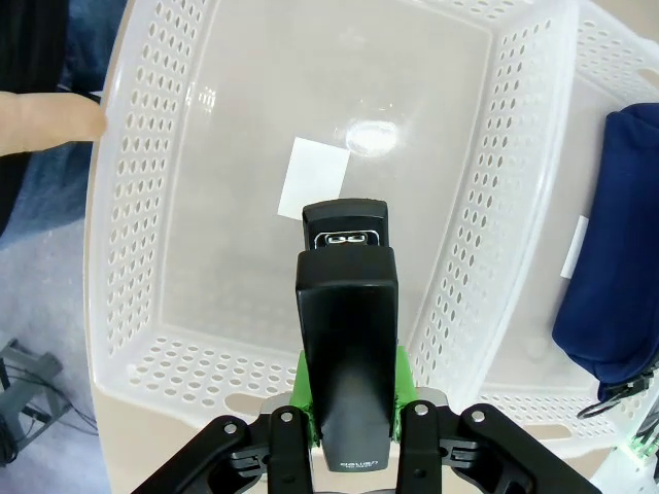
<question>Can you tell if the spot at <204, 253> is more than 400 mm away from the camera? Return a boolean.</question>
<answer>False</answer>
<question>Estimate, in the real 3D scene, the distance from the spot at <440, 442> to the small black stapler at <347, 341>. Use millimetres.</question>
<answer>41 mm</answer>
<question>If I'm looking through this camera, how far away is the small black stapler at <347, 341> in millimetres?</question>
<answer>103 mm</answer>
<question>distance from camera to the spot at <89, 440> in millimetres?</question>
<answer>1408 mm</answer>
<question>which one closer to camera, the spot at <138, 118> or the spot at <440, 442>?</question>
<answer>The spot at <440, 442></answer>
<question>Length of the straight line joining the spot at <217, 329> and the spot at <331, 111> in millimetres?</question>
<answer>168 mm</answer>
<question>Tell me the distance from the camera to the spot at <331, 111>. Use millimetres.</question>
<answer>216 mm</answer>
